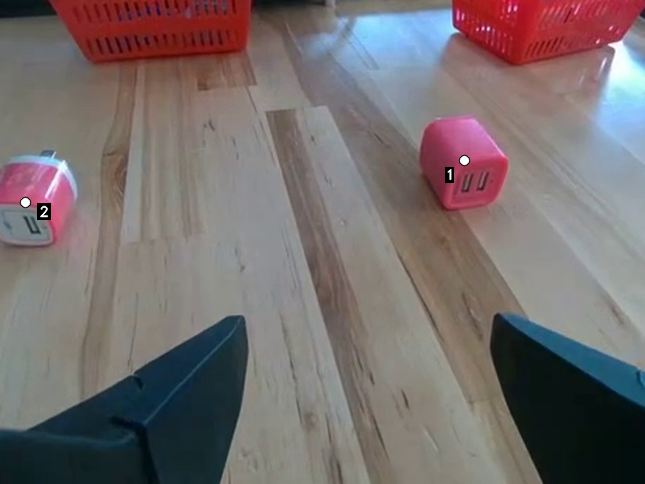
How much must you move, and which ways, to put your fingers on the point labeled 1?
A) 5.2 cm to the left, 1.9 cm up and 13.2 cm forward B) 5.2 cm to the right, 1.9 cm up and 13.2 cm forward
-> B
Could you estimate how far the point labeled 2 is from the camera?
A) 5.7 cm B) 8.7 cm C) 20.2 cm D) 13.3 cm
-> C
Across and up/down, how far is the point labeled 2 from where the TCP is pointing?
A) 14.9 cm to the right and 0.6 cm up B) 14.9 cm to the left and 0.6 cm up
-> B
